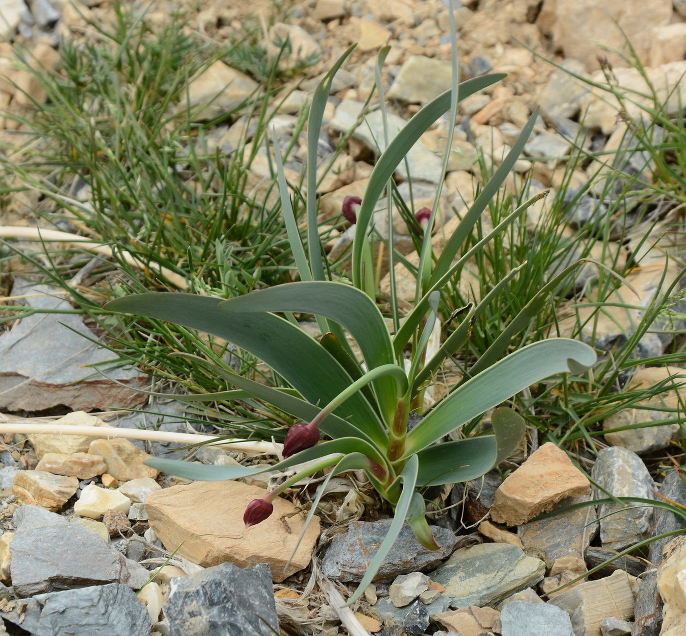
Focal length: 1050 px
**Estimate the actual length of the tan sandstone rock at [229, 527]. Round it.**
About 7 centimetres

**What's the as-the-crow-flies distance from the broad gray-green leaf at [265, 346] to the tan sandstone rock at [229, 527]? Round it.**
About 8 centimetres

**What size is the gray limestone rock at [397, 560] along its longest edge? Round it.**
About 5 centimetres

